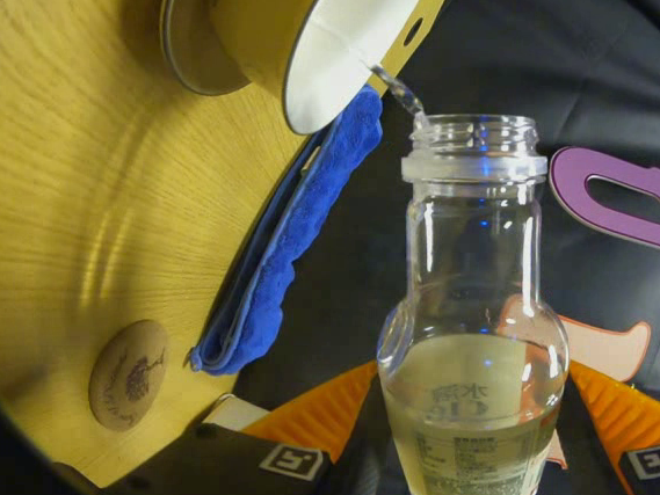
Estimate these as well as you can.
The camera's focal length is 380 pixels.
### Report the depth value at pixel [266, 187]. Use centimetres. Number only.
30.9

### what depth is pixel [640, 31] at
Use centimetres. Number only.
51.2

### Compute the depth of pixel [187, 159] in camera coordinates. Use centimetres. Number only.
18.4

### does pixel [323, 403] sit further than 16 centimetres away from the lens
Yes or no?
no

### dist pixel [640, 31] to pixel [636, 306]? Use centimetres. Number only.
78.1

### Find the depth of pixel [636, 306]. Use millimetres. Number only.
510

